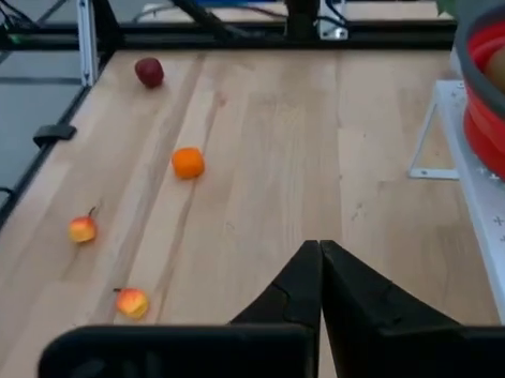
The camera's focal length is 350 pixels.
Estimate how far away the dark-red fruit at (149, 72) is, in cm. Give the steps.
True span ≈ 4.9 cm
Edges: (144, 58), (154, 87)
Apparent span = √((154 − 144)² + (87 − 58)²) = 31 px
Distance from the camera = focal length × true span ÷ apparent span = 350 × 4.9 ÷ 31 = 55.3 cm
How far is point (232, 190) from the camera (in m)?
0.447
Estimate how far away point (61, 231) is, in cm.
41.7
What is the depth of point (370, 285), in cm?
7.3
